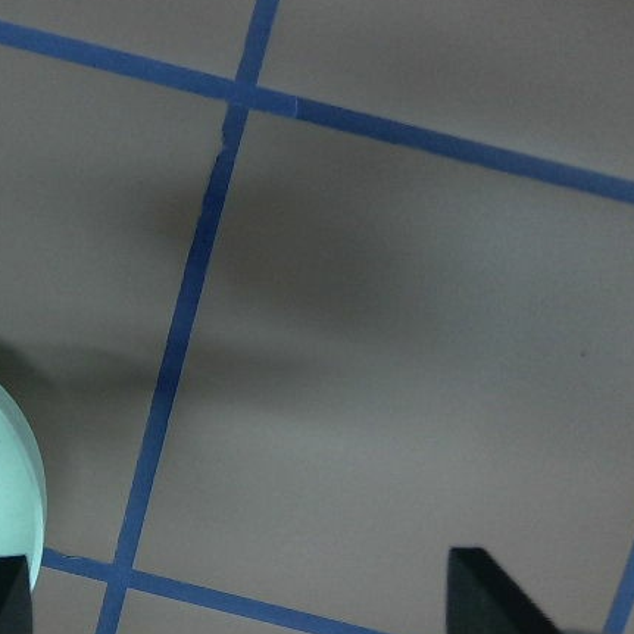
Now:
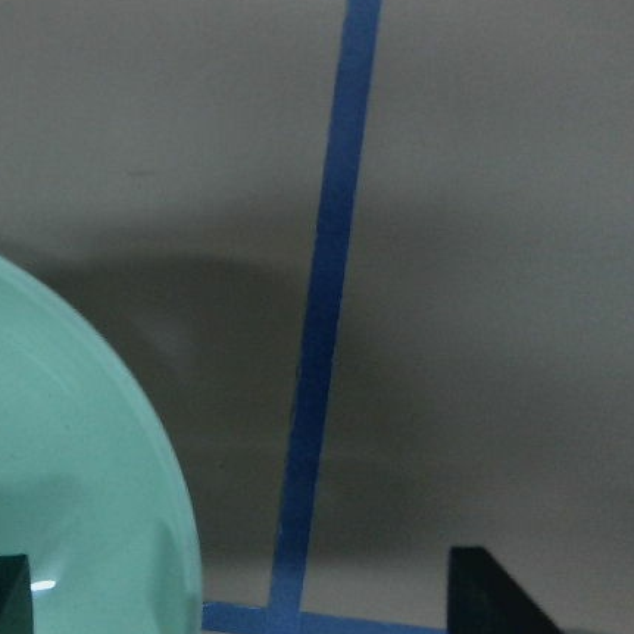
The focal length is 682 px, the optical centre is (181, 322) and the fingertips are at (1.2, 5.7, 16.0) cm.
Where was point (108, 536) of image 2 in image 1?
[2, 517]
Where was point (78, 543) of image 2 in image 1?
out of view
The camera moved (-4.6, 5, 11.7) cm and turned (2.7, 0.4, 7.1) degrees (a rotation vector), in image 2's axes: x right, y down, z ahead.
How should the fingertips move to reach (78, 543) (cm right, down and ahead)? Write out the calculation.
In image 1: out of view, so can't triangulate
Depth by eye: about 19.0 cm
Right of the camera = (x - centre x) * depth / focal length = (78 - 181) * 19.0 / 682 = -2.9 cm
Down from the camera = (y - centre y) * depth / focal length = (543 - 322) * 19.0 / 682 = 6.2 cm
From the fingertips = (right, down, depth) - fingertips = (-2.9, 6.2, 19.0) - (1.2, 5.7, 16.0) = (-4.1, 0.5, 3.0) cm
Would the fingertips close on that exact spot? no
